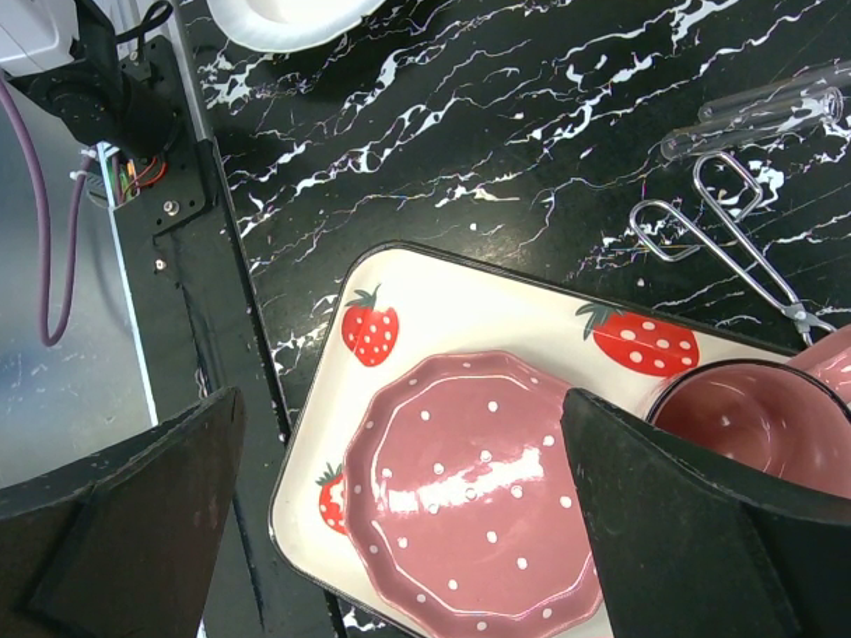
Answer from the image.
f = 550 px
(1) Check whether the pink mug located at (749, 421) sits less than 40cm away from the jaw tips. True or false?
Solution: true
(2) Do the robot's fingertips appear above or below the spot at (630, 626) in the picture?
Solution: above
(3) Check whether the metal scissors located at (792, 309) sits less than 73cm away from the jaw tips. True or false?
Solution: true
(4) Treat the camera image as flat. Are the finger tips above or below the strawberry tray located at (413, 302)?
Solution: below
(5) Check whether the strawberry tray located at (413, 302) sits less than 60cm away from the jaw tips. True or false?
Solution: true
